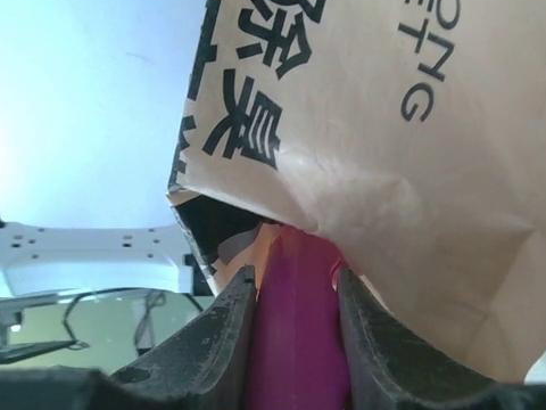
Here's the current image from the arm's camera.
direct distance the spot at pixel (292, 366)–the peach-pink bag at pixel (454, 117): 84 mm
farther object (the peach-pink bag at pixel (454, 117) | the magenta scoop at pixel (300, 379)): the peach-pink bag
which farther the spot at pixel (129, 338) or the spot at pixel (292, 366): the spot at pixel (129, 338)
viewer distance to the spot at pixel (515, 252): 143 mm
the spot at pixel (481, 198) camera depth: 141 mm
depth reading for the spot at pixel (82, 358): 1018 mm
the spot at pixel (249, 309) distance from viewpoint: 112 mm
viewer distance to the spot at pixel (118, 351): 1007 mm
